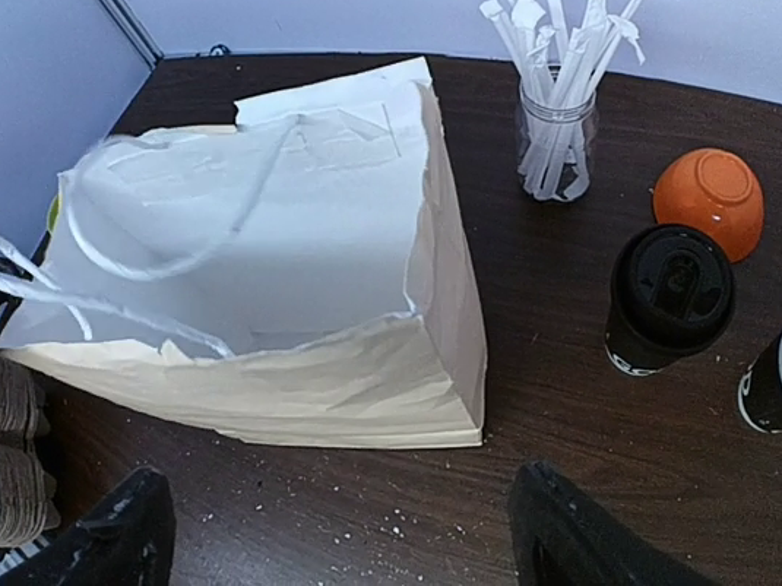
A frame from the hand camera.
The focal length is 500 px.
**Question:** Relative to the black plastic lid, is a leftward gripper move in the camera view a move away from or toward it?
**Answer:** away from

**Question:** After a horizontal flip (left swapped with right), which half of the image would the black plastic lid be in, left or right?
**Answer:** left

